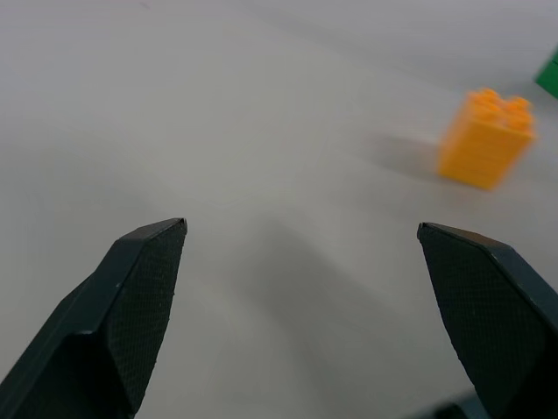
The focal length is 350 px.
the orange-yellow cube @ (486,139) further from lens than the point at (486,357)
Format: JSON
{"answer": true}
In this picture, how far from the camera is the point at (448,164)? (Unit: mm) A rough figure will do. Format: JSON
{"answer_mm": 192}
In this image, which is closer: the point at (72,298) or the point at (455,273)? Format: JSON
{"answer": "point at (72,298)"}
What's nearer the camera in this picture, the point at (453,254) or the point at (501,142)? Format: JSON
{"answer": "point at (453,254)"}
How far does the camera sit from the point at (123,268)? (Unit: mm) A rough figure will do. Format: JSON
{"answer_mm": 66}
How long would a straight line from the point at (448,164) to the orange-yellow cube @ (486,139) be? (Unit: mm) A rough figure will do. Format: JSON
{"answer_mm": 22}
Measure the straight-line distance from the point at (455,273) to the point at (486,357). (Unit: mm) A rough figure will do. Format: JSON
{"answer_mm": 20}
